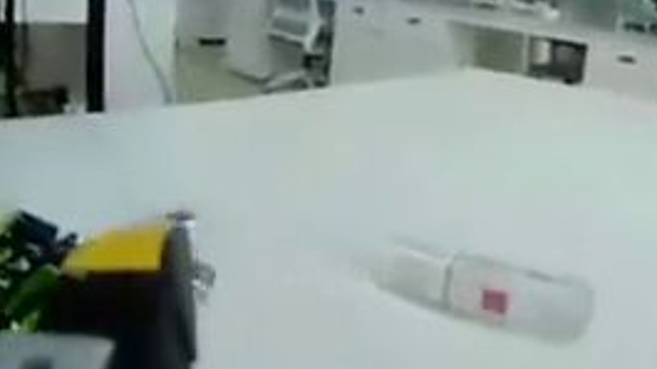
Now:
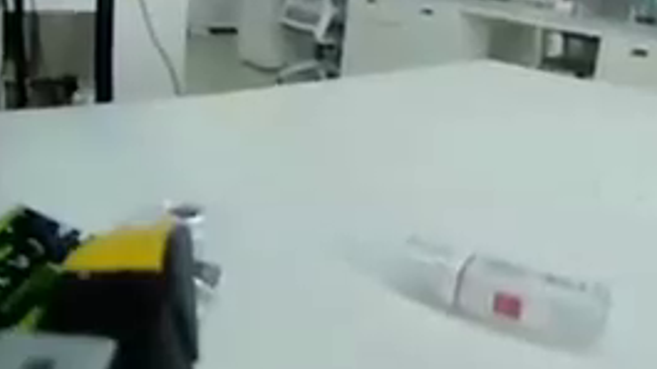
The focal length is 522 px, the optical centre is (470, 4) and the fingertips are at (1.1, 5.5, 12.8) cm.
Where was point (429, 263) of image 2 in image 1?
[418, 263]
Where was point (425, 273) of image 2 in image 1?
[413, 272]
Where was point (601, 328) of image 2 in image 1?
[585, 322]
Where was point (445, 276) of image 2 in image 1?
[433, 274]
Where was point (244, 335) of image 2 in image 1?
[241, 336]
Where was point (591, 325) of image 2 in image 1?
[576, 320]
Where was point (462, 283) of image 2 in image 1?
[450, 281]
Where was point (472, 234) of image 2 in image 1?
[459, 233]
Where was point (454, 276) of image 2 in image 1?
[442, 274]
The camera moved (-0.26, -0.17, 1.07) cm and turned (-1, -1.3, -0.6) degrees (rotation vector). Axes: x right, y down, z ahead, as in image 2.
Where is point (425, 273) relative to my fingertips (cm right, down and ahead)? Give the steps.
Match in image 1: (413, 272)
Lens distortion: large, but it has little effect on this depth
With the camera's turn undone = (413, 272) rotated by (1, 1.3, 0.6) degrees = (423, 259)
Shift in y = 259 - 273 = -14 px
Pixels from centre = 259 - 4 = 255 px
Depth = (focal length · move down - pixels from centre · move ahead) / shift = (522 · (-0.17) - 255 · 1.07) / (-14) = (-88.74 - 272.85) / (-14) = -361.59 / (-14) = 25.8 cm
Right of the camera ≈ -2.5 cm
Down from the camera ≈ 14.7 cm
From the fingertips = (right, down, depth) - fingertips = (-2.5, 14.7, 25.8) - (1.1, 5.5, 12.8) = (-3.6, 9.2, 13.0) cm
Between the fingers? no
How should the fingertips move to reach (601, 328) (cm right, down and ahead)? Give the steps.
Match in image 1: (585, 322)
Lens distortion: too large to triangulate
Depth ≈ 23.5 cm
Right of the camera ≈ 7.0 cm
Down from the camera ≈ 17.4 cm
From the fingertips = (right, down, depth) - fingertips = (7.0, 17.4, 23.5) - (1.1, 5.5, 12.8) = (5.9, 11.9, 10.7) cm
Between the fingers? no
